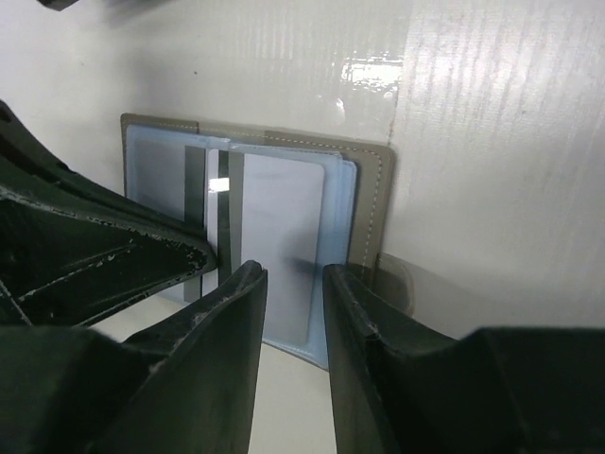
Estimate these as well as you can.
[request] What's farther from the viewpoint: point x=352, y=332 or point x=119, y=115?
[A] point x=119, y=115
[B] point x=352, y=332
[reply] A
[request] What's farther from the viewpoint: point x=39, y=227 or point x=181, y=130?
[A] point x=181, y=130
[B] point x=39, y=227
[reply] A
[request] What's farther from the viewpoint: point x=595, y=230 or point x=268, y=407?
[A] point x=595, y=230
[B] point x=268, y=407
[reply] B
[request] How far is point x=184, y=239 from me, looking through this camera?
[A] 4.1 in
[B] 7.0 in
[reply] B
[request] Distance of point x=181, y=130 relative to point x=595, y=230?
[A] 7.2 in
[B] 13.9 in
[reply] A
